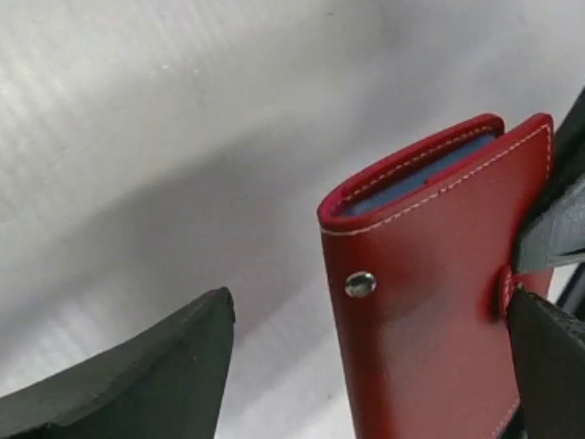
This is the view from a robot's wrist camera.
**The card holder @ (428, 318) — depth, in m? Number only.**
0.152

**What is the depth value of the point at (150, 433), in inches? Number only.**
3.9

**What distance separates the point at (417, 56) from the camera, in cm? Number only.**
25.7

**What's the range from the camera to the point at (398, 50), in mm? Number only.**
249

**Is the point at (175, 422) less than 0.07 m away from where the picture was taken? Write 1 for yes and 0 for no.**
0

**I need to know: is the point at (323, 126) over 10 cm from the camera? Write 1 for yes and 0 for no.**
1

